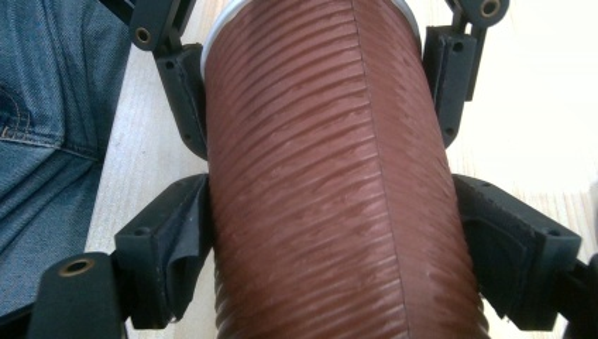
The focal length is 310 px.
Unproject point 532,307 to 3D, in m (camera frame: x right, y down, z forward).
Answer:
(0.048, 0.028, 0.063)

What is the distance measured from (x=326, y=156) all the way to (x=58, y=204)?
0.849ft

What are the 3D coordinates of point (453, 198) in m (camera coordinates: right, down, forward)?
(0.036, 0.007, 0.072)

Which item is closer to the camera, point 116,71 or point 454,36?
point 454,36

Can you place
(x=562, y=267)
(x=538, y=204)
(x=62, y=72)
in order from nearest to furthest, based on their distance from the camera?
(x=562, y=267) < (x=538, y=204) < (x=62, y=72)

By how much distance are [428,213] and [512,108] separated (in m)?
0.216

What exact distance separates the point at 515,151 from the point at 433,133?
184mm

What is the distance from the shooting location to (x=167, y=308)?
6.4 centimetres

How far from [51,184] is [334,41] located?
0.863ft

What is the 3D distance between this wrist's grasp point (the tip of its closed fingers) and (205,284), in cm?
9.9

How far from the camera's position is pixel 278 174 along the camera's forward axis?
0.205ft

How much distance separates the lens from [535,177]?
0.694 ft

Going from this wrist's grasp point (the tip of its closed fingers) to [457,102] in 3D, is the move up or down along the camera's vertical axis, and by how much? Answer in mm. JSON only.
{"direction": "up", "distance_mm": 26}

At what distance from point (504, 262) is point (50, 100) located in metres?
0.292

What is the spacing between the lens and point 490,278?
0.072m

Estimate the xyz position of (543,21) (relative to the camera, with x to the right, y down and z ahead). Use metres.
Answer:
(0.201, -0.121, 0.250)

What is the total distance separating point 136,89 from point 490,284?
0.672 ft

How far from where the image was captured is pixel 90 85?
0.261 meters

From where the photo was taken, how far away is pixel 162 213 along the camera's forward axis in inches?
2.63

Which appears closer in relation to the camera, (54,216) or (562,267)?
(562,267)

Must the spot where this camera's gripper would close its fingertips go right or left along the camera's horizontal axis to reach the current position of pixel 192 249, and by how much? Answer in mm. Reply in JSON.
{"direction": "left", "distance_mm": 33}

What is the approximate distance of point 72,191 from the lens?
24.0 centimetres

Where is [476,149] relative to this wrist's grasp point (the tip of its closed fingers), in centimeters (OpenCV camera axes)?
(11.4, -2.1, 9.8)

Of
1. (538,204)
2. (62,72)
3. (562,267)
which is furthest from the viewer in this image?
(62,72)

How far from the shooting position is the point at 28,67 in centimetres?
22.8

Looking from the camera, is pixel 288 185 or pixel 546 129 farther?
pixel 546 129

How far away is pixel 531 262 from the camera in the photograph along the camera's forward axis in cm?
6.1
